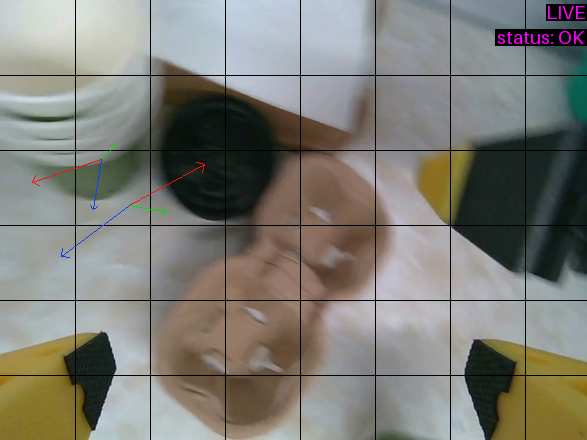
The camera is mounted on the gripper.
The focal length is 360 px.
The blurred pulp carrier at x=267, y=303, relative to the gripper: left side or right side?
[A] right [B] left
B
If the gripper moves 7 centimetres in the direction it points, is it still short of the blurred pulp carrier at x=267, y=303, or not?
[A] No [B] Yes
B
